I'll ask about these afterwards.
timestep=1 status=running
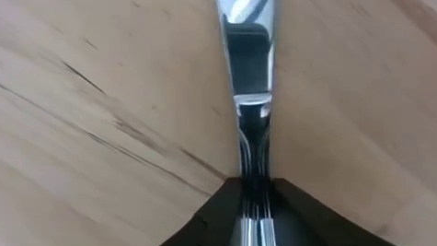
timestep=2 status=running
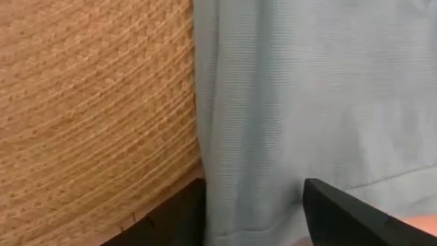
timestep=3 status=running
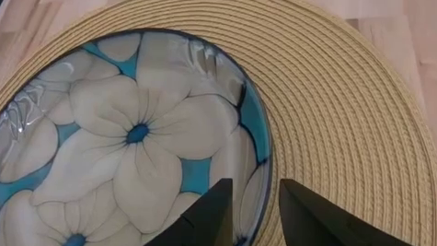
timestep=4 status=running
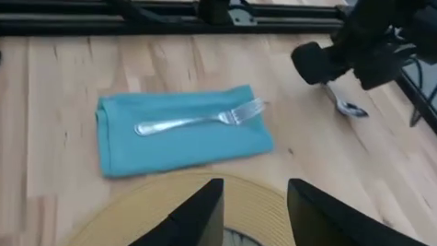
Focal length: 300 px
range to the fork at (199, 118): 43.9 cm
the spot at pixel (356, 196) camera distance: 42.9 cm
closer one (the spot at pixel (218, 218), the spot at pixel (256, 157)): the spot at pixel (218, 218)
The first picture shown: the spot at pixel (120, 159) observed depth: 10.2 cm
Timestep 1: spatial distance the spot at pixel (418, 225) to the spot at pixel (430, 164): 2.3 cm
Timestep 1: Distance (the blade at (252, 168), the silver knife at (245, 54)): 3.6 cm
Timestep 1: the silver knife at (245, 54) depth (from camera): 9.0 cm
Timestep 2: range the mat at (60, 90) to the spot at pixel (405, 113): 13.7 cm
